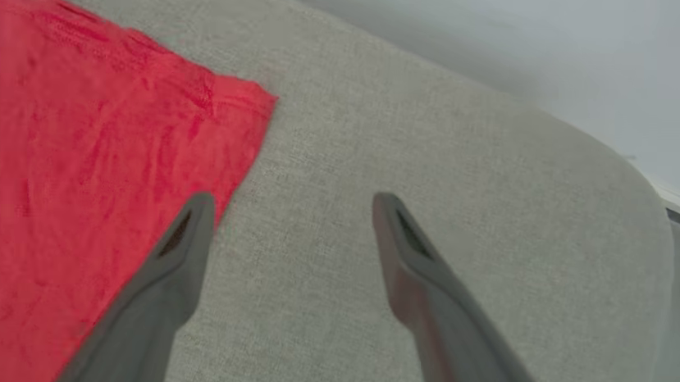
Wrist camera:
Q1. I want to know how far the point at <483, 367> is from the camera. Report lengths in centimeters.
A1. The depth is 6.8 centimeters.

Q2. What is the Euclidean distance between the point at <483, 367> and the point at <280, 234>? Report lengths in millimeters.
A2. The distance is about 184 millimeters.

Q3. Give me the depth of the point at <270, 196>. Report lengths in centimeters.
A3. The camera is 24.4 centimeters from the point at <270, 196>.

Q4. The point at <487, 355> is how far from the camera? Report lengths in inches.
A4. The camera is 2.7 inches from the point at <487, 355>.

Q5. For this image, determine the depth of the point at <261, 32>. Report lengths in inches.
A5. It's roughly 10.5 inches from the lens.

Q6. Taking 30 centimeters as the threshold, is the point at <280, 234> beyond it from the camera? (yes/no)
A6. no

